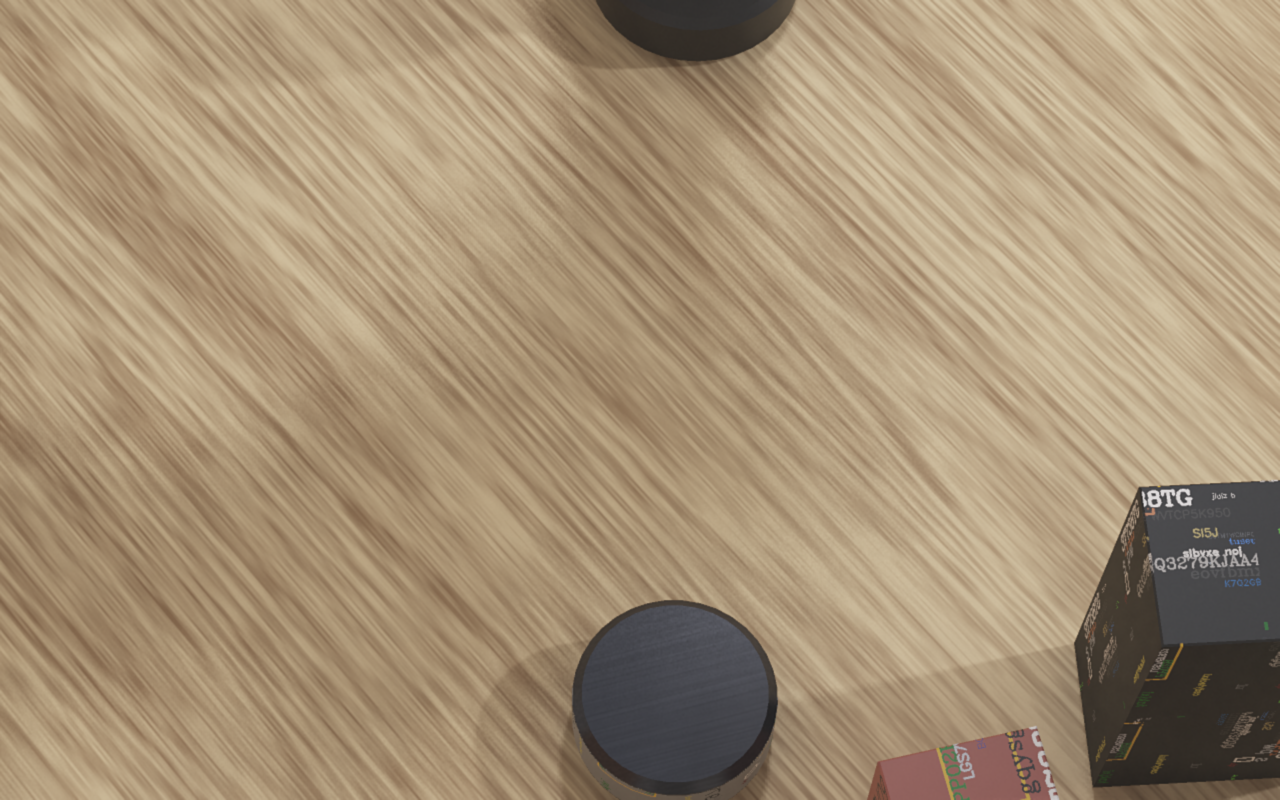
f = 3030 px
What's the 3D distance the surface at <1079, 635> to the can seen at <674, 703>? I need it in m.

0.18 meters

Please compute the straight-line distance between the surface at <647, 761> and the surface at <1213, 699>. I need it in m.

0.23 meters

Camera-to-can seen at <674, 703> range? I need it in m.

1.24 meters

Tell me the distance between the camera and the surface at <502, 321>. I need it in m.

1.36 meters

How far is the surface at <499, 766> from where the picture was taken? I need it in m.

1.27 meters

What depth does the camera see the surface at <1213, 699> at? I need it in m.

1.17 meters

